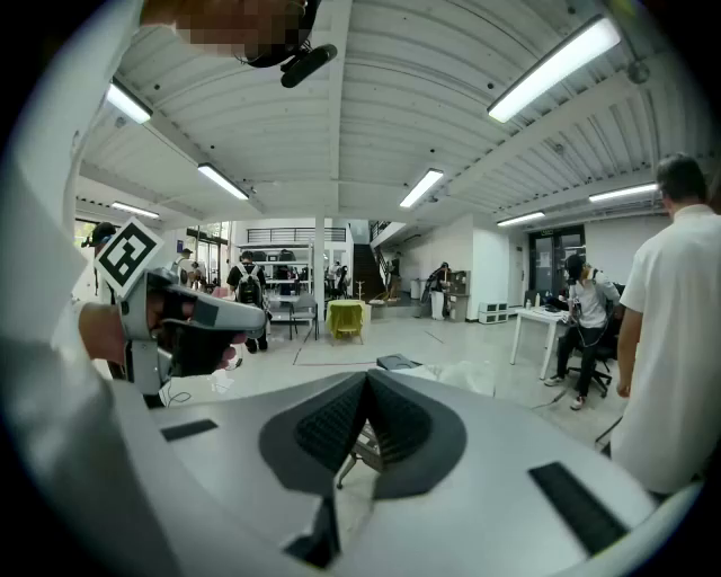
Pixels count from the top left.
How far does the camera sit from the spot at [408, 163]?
232.8 cm
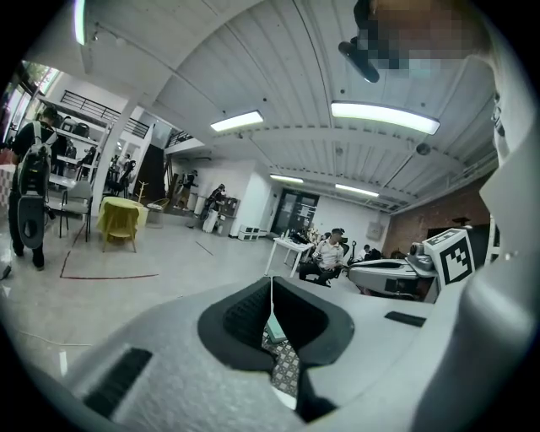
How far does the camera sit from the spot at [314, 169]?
373.3 cm
